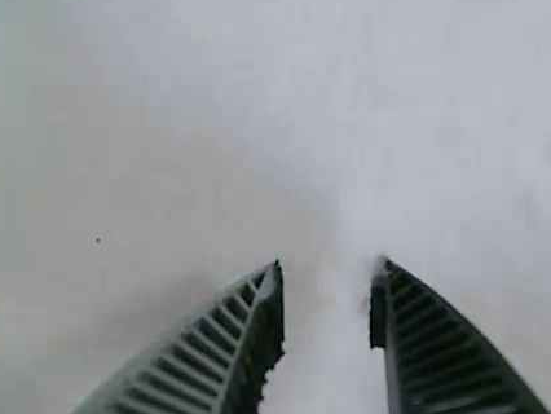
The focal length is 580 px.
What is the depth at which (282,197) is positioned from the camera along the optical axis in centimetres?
14.8

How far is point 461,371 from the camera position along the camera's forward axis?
94mm

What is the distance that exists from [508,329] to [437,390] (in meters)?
0.062

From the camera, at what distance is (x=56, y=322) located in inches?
5.92

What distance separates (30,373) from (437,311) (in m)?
0.101

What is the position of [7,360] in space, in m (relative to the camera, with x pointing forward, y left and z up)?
(0.151, 0.065, -0.037)

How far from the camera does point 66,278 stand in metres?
0.151

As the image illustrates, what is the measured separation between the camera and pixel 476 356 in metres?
0.096

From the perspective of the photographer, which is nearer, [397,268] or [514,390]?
[514,390]

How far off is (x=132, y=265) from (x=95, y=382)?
0.029 m

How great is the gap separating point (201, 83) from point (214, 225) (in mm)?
37

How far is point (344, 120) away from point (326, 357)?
2.33 inches

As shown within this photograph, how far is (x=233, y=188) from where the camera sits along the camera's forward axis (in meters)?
0.149

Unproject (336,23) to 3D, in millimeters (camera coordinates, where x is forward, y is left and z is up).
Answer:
(148, -16, 47)

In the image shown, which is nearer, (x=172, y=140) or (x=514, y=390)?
(x=514, y=390)

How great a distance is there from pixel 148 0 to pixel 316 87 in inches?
1.93

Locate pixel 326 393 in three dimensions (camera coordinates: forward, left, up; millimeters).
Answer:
(146, -13, -45)

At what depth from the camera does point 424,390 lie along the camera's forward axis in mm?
92

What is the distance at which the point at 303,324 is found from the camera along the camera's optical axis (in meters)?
0.147

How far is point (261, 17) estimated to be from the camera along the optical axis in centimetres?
14.9

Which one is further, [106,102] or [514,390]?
[106,102]
